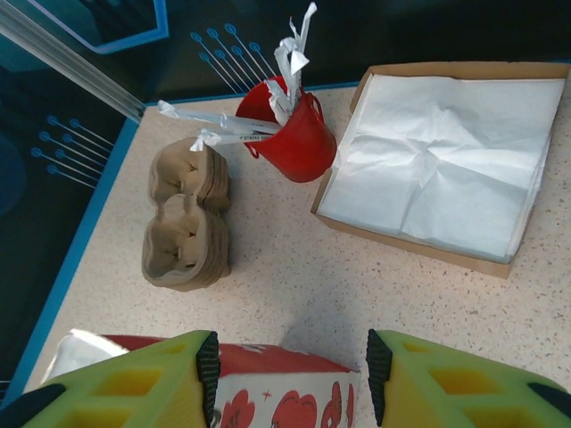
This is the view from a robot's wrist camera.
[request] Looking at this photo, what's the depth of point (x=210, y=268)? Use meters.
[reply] 0.441 metres
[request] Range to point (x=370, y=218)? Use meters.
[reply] 0.382 metres
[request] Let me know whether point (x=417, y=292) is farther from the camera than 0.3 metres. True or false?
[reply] true
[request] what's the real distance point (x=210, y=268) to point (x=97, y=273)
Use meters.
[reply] 0.354 metres
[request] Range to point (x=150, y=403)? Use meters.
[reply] 0.058 metres
